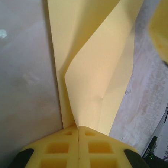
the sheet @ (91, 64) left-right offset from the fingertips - right: 8 millimeters
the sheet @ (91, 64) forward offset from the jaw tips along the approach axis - 18 millimeters
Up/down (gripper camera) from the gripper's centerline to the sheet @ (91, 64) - up
